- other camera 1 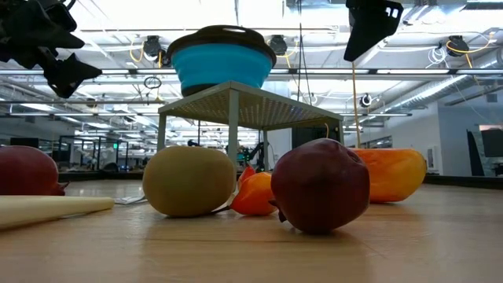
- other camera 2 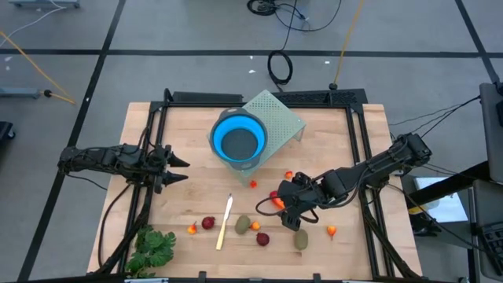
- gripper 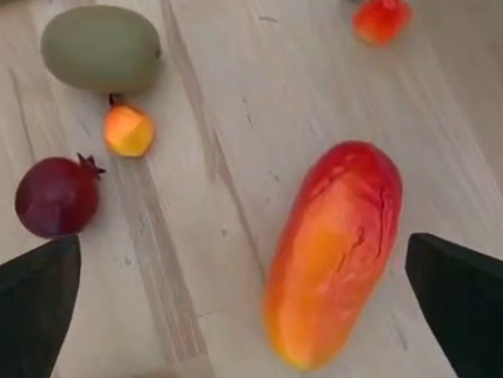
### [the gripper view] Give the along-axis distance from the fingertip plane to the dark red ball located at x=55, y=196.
Looks like 0.131 meters.

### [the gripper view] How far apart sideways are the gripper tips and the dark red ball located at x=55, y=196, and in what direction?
Roughly 0.090 meters to the left for the dark red ball located at x=55, y=196.

